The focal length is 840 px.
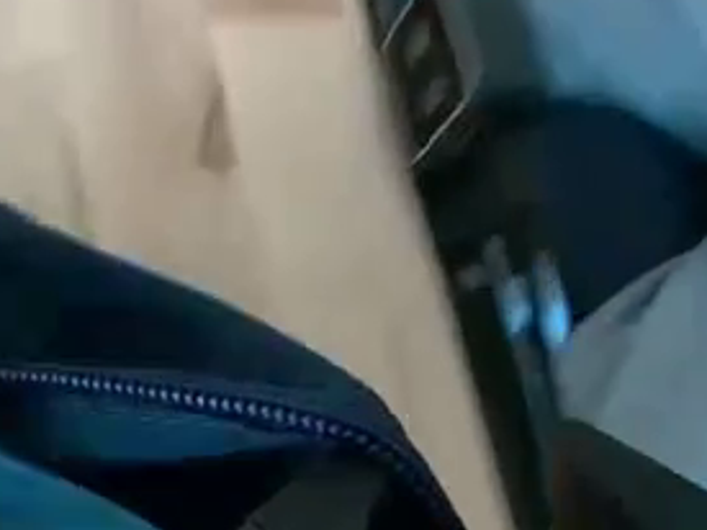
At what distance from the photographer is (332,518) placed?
0.073 m

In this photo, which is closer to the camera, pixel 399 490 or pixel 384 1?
pixel 399 490

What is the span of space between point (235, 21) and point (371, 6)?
0.168 ft

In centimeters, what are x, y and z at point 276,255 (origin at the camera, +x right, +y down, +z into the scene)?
(-2.3, -0.2, 25.4)

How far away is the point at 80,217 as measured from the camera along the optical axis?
24.2cm

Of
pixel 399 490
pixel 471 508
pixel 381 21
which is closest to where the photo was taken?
pixel 399 490

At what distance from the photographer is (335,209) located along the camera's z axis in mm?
266

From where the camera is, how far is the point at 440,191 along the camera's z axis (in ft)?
0.866

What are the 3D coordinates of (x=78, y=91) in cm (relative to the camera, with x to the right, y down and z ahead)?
(-8.3, -5.2, 25.8)

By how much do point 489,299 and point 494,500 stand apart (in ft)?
0.208

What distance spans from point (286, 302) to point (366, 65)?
0.095 m

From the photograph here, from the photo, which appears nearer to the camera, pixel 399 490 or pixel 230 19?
pixel 399 490

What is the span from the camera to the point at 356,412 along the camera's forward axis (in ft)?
0.333

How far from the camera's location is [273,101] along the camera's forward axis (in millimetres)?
277

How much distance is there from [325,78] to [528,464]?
143 mm

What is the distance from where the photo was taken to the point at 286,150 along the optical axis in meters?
0.270

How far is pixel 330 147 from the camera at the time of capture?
0.902 feet
